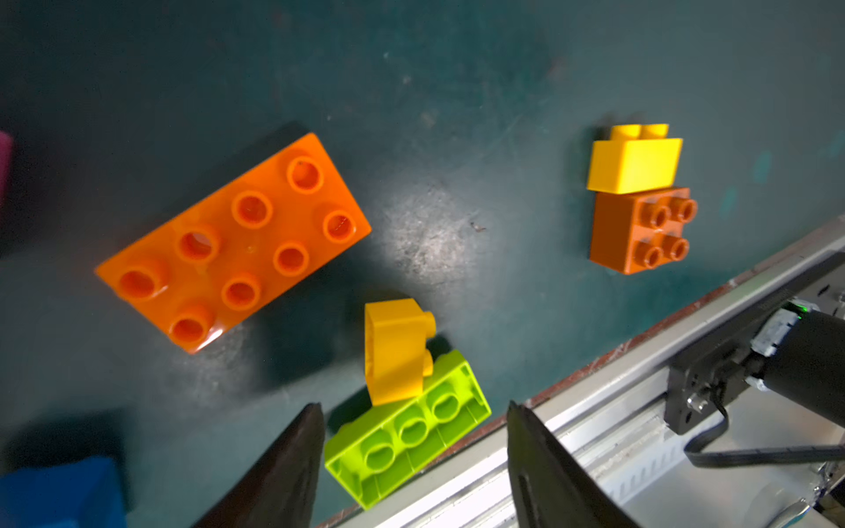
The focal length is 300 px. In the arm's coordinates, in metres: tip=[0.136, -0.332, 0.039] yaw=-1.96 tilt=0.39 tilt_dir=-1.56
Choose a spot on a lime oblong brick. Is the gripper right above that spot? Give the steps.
Lime oblong brick: at (408, 430)
Where the gripper would land: (406, 396)
Offset right in the image: about 0.002 m
Offset up in the image: about -0.019 m
Image right, in the arm's axes = (cos(yaw), sin(yaw)) = (cos(-1.96), sin(-1.96)) = (-0.379, -0.925)
Image up, in the arm's axes = (-sin(yaw), cos(yaw)) = (0.925, -0.379)
Move = offset right * image right + offset up * image up = 0.002 * (-0.379, -0.925) + (-0.019) * (0.925, -0.379) = (-0.018, 0.005) m
Target = tip + move = (0.136, -0.332) + (-0.018, 0.005) = (0.118, -0.327) m
Distance to move = sqrt((-0.018)^2 + 0.005^2) = 0.019 m
Lined up (within 0.02 m)? 0.019 < 0.02, so yes
